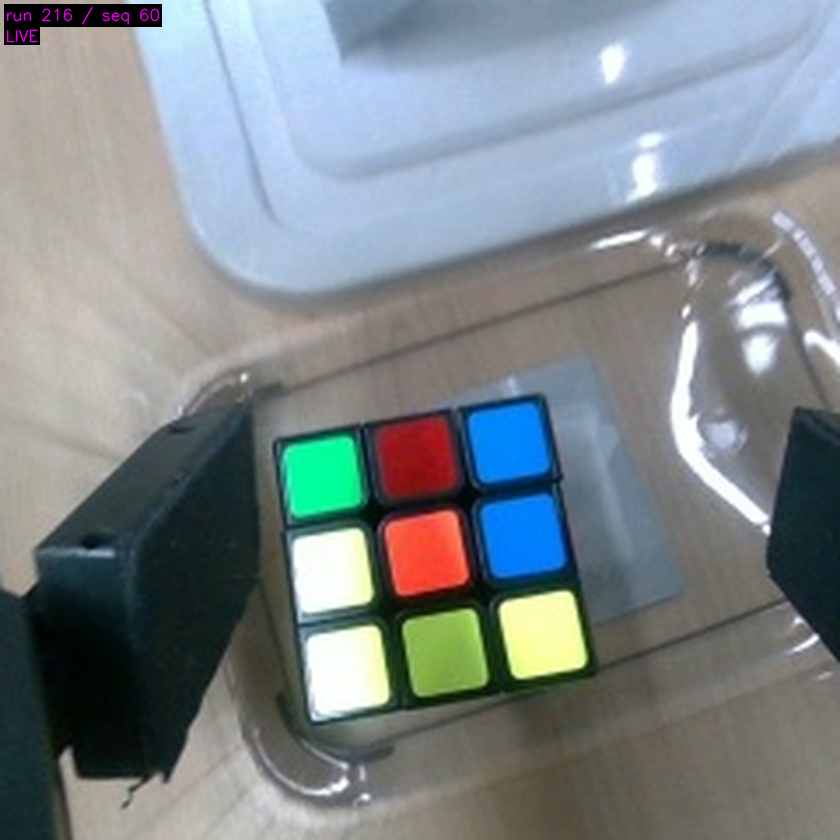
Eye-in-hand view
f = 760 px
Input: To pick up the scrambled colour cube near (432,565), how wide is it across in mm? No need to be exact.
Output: 55 mm
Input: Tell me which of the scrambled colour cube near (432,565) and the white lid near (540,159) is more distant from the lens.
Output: the white lid
